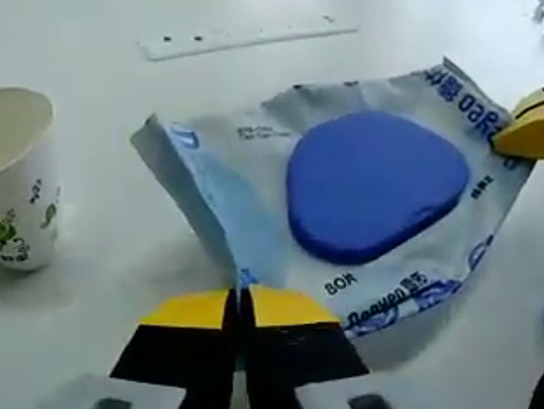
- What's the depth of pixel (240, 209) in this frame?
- 14.7 cm.
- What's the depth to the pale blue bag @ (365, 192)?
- 16.2 cm.
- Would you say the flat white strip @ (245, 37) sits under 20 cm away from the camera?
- No.
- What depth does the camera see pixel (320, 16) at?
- 45.8 cm.
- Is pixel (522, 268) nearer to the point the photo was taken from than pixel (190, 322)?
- No.
